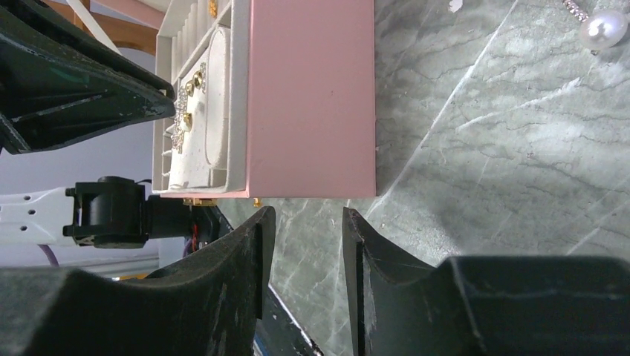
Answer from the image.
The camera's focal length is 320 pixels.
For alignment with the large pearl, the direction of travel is right.
